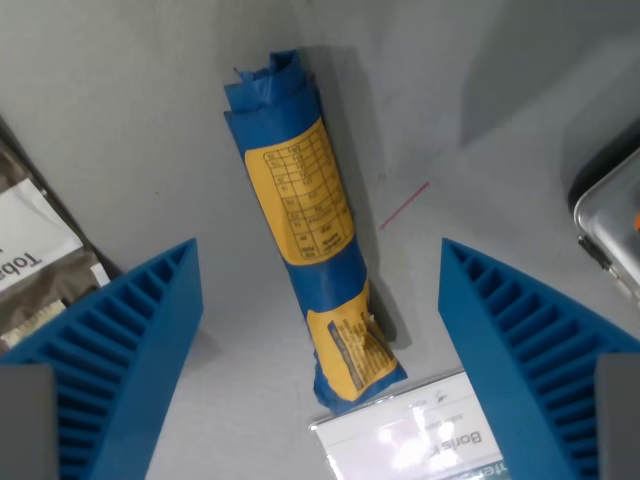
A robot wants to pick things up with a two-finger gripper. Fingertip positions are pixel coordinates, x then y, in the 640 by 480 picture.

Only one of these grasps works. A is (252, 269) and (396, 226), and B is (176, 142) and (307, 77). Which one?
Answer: A

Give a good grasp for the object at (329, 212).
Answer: [[261, 255], [382, 218]]

